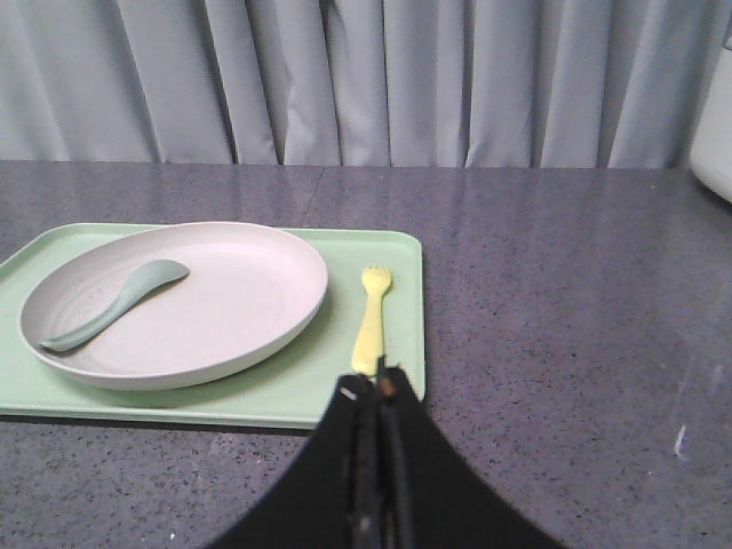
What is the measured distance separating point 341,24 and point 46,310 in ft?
1.584

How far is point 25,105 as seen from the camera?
786 millimetres

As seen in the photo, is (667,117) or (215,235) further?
(667,117)

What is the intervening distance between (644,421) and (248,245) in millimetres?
354

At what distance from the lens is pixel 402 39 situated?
2.267ft

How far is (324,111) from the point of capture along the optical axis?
756 millimetres

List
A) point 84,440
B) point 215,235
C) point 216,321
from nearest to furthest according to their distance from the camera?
1. point 84,440
2. point 216,321
3. point 215,235

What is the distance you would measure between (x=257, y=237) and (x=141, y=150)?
374mm

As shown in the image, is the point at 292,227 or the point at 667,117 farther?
the point at 667,117

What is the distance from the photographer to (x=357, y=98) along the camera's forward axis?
745 millimetres

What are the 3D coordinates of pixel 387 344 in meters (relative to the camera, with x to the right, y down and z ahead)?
(0.018, 0.062, 0.417)

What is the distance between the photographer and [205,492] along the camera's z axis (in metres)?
0.308

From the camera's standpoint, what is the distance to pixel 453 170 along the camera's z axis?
764 millimetres

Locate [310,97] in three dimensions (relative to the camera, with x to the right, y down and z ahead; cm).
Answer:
(-6.8, -21.6, 74.6)

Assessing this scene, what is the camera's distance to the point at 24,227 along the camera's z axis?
24.08 inches

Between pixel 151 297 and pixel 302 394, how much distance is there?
184mm

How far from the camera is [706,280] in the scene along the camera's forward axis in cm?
50.0
